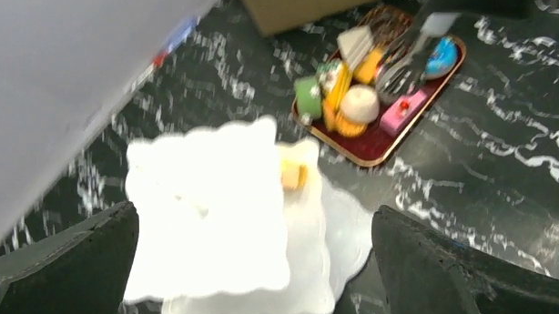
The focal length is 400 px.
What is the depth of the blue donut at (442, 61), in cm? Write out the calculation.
Actual size: about 6.2 cm
Edges: (431, 79), (453, 43)
Apparent size = sqrt((453 - 431)^2 + (79 - 43)^2) = 42 px
Depth = focal length * actual size / apparent size = 400 * 6.2 / 42 = 59.0 cm
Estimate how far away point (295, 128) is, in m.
0.630
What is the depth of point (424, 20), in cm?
32.7
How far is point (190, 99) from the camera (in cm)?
70.5
